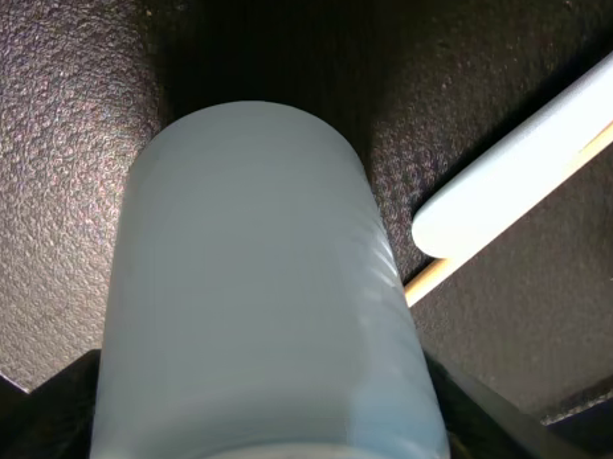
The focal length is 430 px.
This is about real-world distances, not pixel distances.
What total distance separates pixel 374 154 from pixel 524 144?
0.042 m

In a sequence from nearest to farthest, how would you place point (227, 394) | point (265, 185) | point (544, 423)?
point (227, 394) < point (265, 185) < point (544, 423)

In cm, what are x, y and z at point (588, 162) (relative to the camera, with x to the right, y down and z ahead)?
(8.6, -2.1, 14.1)

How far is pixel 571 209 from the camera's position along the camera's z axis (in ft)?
0.495

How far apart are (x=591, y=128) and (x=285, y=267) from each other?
0.342 feet

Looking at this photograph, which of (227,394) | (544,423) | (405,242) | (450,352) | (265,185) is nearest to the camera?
(227,394)

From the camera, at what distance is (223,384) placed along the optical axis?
0.061m

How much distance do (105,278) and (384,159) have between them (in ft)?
0.319

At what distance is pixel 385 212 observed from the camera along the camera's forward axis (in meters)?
0.140

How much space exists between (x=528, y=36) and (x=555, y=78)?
0.016 meters

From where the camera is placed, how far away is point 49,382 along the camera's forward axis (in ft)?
0.229

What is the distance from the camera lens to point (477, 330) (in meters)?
0.179

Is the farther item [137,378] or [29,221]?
[29,221]

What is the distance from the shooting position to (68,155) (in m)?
0.112

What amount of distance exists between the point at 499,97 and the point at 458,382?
8.2cm

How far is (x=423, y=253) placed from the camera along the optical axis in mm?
151

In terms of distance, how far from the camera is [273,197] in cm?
8.4

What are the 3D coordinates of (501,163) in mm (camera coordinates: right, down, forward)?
(56, -19, 130)

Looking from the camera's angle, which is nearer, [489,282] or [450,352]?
[489,282]

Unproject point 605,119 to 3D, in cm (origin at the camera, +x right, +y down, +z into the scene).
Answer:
(8.2, -3.0, 12.7)

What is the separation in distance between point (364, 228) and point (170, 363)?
0.049m

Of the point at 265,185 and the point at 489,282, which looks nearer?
the point at 265,185

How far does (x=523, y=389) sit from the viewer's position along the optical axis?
20.8cm
